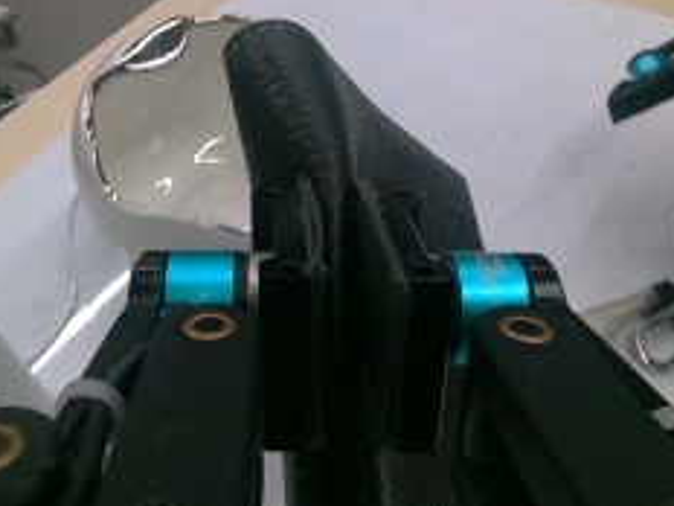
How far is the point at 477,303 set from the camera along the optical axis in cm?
8.5

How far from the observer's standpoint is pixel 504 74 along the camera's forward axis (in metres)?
0.447

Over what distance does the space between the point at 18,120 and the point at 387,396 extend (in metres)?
0.443

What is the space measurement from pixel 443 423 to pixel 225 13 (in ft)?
1.568

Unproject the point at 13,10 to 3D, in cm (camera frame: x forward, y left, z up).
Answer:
(150.5, 82.5, 61.8)

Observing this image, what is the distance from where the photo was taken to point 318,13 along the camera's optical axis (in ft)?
1.628

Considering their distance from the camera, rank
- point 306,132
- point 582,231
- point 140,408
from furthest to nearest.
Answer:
1. point 582,231
2. point 306,132
3. point 140,408

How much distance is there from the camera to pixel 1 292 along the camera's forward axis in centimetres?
33.6

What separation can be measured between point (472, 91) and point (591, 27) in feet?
0.391

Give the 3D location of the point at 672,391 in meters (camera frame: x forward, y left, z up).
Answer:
(0.306, -0.152, -0.063)

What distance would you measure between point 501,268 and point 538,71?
400 mm

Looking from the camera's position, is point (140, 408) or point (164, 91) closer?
point (140, 408)

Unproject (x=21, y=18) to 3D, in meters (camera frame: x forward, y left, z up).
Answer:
(1.579, 0.841, 0.624)

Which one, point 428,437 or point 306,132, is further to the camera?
point 306,132

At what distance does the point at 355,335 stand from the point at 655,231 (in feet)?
1.034

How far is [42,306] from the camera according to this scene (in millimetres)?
324

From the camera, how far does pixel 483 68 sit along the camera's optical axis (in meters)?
0.450

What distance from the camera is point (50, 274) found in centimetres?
33.5

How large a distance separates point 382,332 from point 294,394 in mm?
15

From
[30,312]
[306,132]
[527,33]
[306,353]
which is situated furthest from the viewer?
[527,33]

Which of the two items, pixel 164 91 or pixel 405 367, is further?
pixel 164 91

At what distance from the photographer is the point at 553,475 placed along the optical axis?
57mm

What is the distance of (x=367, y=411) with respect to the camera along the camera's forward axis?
97 mm
